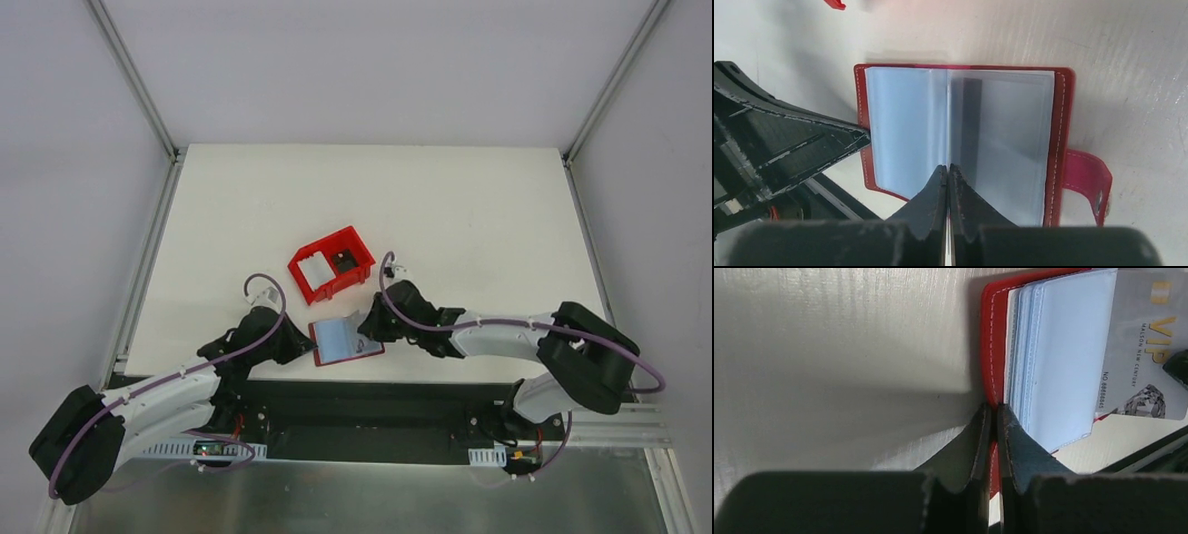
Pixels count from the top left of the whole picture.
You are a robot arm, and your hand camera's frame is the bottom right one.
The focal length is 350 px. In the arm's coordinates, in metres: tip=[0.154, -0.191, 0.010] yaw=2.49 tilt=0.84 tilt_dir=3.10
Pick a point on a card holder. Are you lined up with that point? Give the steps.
Card holder: at (989, 329)
Spot straight below the gripper: (992, 408)
Offset right in the image ~ -0.006 m
Offset up in the image ~ 0.038 m
Image right, in the arm's axes = (cos(yaw), sin(yaw)) = (cos(2.49), sin(2.49)) = (-0.795, 0.606)
Image up, in the arm's axes = (-sin(yaw), cos(yaw)) = (-0.606, -0.795)
Move = offset right * image right + offset up * image up = -0.006 * (-0.795, 0.606) + 0.038 * (-0.606, -0.795) = (-0.018, -0.034) m
Goal = tip + move = (0.154, -0.191) + (-0.018, -0.034) = (0.136, -0.225) m
Distance to move = sqrt((-0.018)**2 + (-0.034)**2) = 0.038 m
Lined up (within 0.02 m)? 0.038 >= 0.02, so no
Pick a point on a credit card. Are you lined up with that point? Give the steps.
Credit card: at (1150, 342)
Spot straight below the gripper: (992, 408)
Offset right in the image ~ 0.086 m
Offset up in the image ~ 0.016 m
Image right, in the arm's axes = (cos(yaw), sin(yaw)) = (cos(2.49), sin(2.49)) = (-0.795, 0.606)
Image up, in the arm's axes = (-sin(yaw), cos(yaw)) = (-0.606, -0.795)
Move = offset right * image right + offset up * image up = 0.086 * (-0.795, 0.606) + 0.016 * (-0.606, -0.795) = (-0.078, 0.039) m
Goal = tip + move = (0.154, -0.191) + (-0.078, 0.039) = (0.076, -0.152) m
Distance to move = sqrt((-0.078)**2 + 0.039**2) = 0.087 m
Lined up (within 0.02 m)? 0.087 >= 0.02, so no
